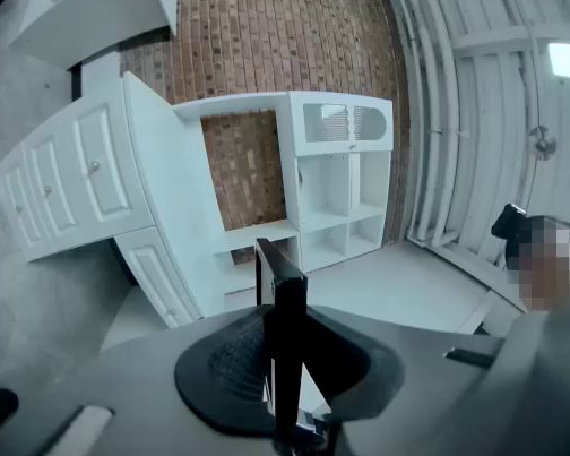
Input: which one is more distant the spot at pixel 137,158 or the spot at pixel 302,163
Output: The spot at pixel 302,163.
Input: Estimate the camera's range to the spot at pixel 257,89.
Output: 33.9 inches.
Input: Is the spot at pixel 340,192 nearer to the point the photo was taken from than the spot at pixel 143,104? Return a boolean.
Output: False
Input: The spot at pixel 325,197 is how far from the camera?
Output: 47.2 inches.
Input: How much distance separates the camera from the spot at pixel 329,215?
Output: 43.4 inches.
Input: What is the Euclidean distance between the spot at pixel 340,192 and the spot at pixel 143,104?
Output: 40.8 inches.
